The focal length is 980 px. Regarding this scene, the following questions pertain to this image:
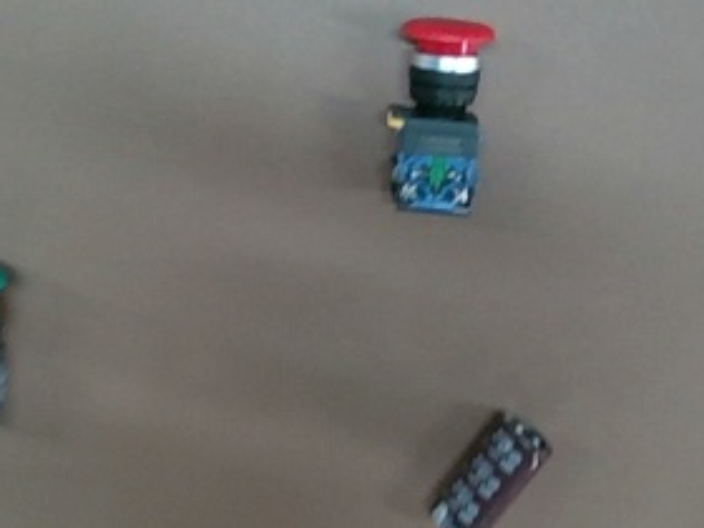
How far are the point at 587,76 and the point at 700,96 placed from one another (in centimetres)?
5.1

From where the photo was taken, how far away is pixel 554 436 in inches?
18.75

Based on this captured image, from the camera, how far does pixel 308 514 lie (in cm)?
48.8

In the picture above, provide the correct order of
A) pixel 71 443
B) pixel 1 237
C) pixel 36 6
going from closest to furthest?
pixel 36 6 < pixel 1 237 < pixel 71 443

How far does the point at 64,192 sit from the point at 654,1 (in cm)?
27.2

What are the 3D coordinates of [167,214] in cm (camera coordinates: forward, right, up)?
(44.6, -8.4, 2.2)

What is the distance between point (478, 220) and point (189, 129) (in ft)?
0.446

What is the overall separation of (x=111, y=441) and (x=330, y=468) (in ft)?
0.359

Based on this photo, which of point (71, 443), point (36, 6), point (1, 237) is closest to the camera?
point (36, 6)

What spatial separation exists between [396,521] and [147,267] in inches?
7.03

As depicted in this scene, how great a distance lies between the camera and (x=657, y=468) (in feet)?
1.578

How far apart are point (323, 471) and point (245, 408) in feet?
0.167

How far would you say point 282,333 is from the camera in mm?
462

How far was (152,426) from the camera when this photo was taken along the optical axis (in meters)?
0.475

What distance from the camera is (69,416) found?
47.3cm

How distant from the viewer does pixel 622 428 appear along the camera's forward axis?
0.475 meters

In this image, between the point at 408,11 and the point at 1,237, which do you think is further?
the point at 1,237

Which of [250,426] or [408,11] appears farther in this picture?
[250,426]

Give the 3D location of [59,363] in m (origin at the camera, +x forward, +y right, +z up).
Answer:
(0.466, -0.141, -0.048)

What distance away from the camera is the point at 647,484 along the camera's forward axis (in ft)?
1.587

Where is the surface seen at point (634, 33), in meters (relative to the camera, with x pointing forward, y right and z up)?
(0.424, 0.121, 0.098)

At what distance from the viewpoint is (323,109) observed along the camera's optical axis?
433 millimetres

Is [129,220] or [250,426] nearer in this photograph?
[129,220]
